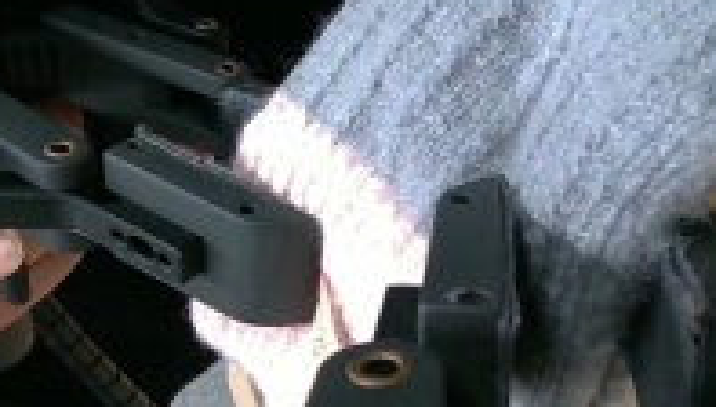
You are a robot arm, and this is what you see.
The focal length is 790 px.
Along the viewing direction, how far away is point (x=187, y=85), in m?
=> Approx. 0.175 metres.
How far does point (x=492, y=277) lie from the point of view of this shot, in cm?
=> Approx. 7.5 centimetres.
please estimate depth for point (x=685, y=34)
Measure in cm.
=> Approx. 8.6 centimetres.
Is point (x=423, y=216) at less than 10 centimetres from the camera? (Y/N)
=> N.
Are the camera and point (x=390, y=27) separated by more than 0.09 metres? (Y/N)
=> Y.
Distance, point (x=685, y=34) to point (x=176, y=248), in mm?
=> Approx. 90 millimetres.
